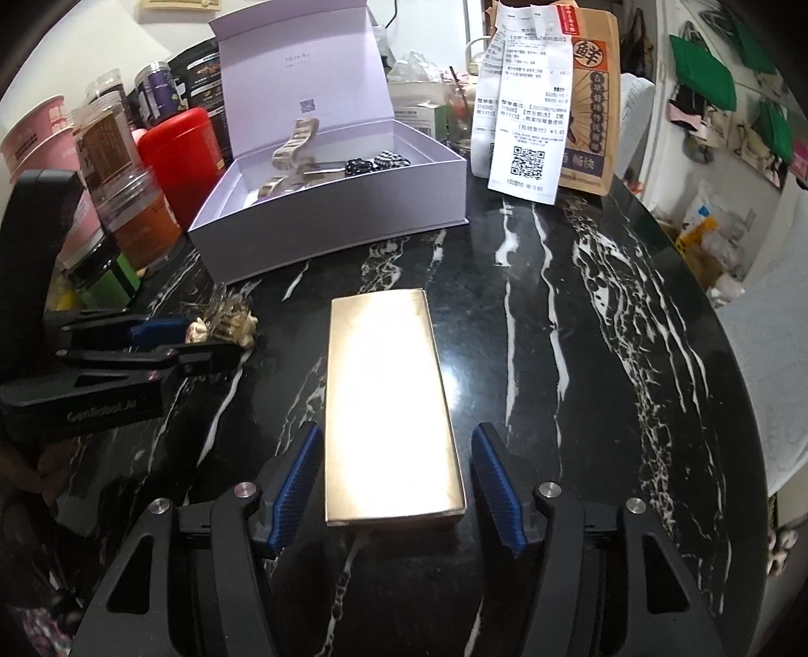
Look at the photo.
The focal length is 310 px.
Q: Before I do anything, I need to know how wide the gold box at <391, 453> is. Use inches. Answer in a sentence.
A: Side to side, the width of the gold box at <391, 453> is about 1.7 inches.
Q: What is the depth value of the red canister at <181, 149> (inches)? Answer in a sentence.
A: Measured from the camera, the red canister at <181, 149> is 9.3 inches away.
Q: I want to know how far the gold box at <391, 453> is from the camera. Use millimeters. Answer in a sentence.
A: The distance from the camera to the gold box at <391, 453> is 97 millimeters.
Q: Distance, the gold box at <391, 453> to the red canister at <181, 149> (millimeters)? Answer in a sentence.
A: The red canister at <181, 149> lies at a distance from the gold box at <391, 453> of about 382 millimeters.
